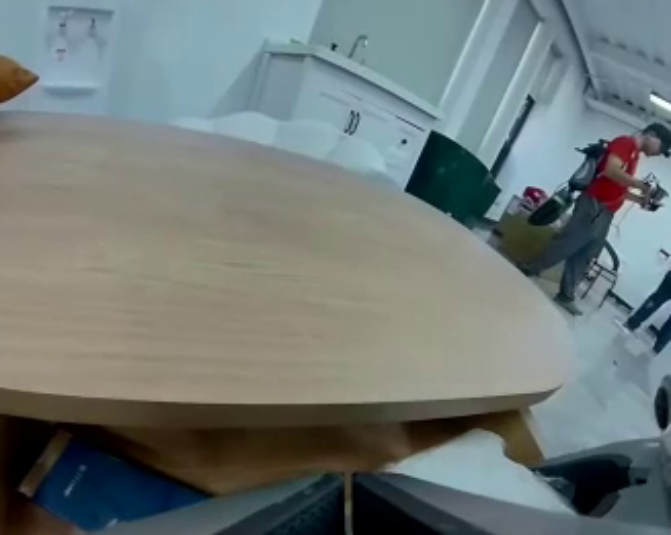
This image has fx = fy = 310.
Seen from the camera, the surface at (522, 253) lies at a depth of 103.4 in.
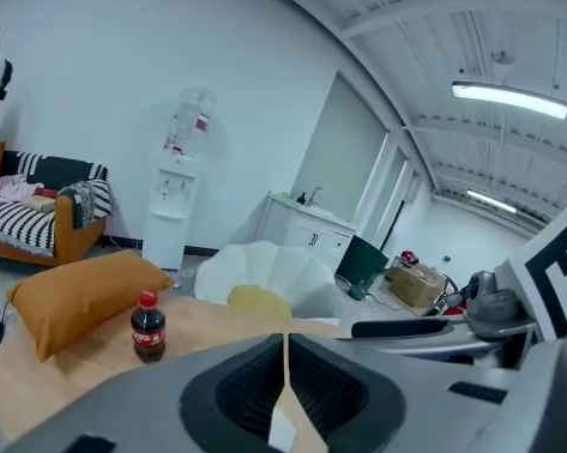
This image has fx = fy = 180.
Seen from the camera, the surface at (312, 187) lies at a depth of 85.4 in.
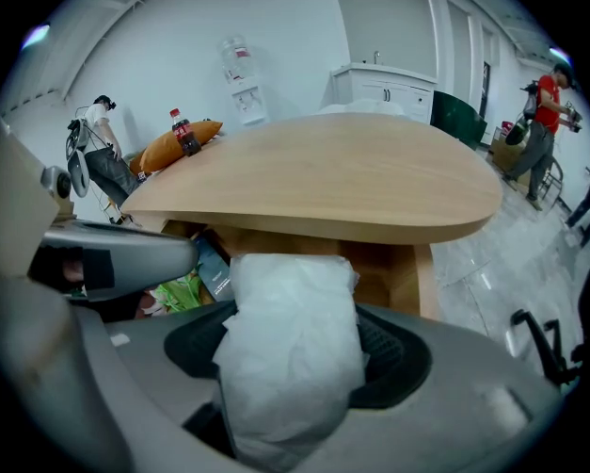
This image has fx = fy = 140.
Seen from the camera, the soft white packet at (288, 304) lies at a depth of 2.9 in.
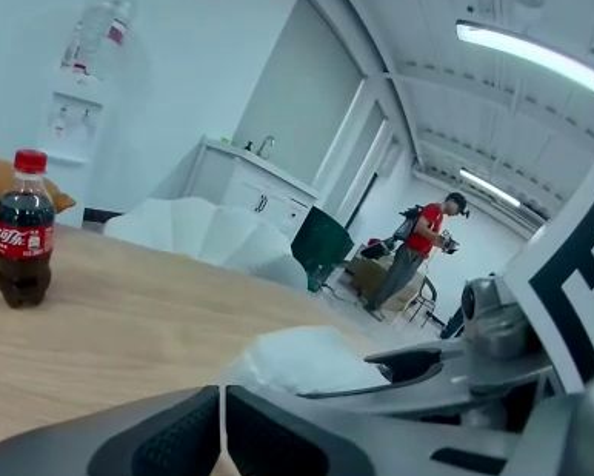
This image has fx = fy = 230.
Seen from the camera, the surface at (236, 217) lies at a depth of 46.5 in.
